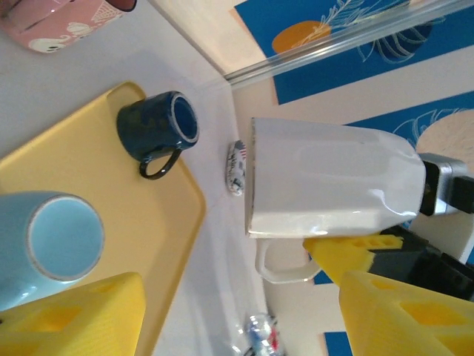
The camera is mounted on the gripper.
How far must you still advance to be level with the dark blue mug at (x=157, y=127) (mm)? 302
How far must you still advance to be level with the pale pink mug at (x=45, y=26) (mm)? 237
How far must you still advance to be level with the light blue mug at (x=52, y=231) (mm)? 79
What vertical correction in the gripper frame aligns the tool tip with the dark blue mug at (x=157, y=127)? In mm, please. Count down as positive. 35
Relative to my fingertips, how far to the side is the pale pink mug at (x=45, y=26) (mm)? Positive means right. -185
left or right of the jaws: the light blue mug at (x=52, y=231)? left
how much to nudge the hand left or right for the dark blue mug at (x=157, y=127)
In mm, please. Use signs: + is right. -109
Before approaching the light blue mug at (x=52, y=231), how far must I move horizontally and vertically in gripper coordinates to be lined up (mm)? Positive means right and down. (-119, 38)
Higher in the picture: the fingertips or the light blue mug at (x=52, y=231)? the light blue mug at (x=52, y=231)
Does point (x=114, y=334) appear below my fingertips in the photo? yes
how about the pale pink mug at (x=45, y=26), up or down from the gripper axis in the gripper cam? up
